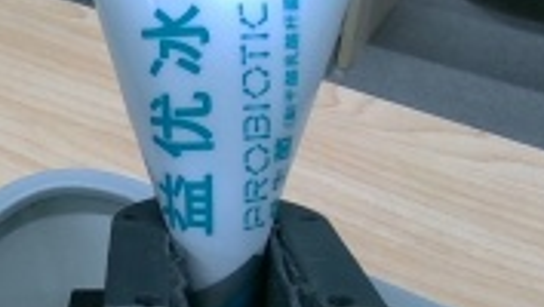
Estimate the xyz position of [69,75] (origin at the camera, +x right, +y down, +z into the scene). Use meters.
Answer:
(-0.113, -0.044, 0.365)

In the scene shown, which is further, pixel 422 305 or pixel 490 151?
pixel 490 151

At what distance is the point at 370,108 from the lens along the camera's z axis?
36.3cm

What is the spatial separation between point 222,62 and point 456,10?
171.3 cm

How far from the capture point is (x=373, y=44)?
155.9 centimetres

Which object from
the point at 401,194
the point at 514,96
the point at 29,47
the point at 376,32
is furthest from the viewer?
the point at 376,32

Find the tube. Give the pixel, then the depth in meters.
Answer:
(219, 41), 0.077 meters

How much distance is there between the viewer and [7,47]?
381 millimetres

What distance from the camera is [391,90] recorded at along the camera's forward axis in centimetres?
142.7

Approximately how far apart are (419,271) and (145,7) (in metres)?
0.23

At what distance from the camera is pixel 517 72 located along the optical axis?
1516 millimetres

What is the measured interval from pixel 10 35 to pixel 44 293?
0.29 meters

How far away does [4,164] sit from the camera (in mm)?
305

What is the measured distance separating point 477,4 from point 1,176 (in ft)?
5.23

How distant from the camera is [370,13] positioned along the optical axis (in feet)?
5.07

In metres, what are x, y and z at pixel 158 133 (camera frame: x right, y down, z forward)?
(-0.014, -0.002, 0.082)

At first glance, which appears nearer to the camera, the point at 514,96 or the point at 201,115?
the point at 201,115

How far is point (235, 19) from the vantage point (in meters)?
0.08
